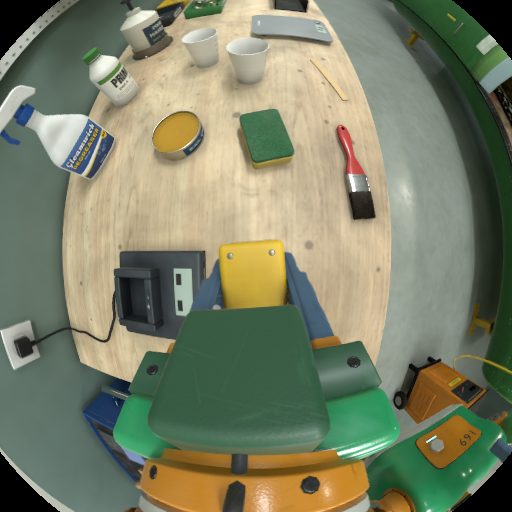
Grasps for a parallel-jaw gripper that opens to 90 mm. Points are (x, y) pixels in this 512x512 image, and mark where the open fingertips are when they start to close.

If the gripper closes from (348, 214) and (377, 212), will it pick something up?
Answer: No

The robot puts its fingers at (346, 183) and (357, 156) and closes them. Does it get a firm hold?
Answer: No

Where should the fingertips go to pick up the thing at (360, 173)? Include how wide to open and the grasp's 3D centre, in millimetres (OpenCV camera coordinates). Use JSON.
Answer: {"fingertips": [[337, 169], [365, 169]], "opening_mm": 56, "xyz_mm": [163, -147, 279]}

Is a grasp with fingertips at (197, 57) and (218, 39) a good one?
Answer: Yes

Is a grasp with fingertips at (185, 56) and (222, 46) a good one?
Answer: Yes

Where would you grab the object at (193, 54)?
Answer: [[182, 56], [224, 44]]

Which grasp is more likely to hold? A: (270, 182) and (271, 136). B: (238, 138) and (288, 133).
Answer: B

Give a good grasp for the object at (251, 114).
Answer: [[239, 146], [290, 136]]

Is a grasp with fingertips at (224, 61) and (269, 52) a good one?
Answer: Yes

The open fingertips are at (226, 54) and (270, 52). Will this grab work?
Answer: Yes

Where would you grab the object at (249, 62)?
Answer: [[223, 59], [272, 57]]

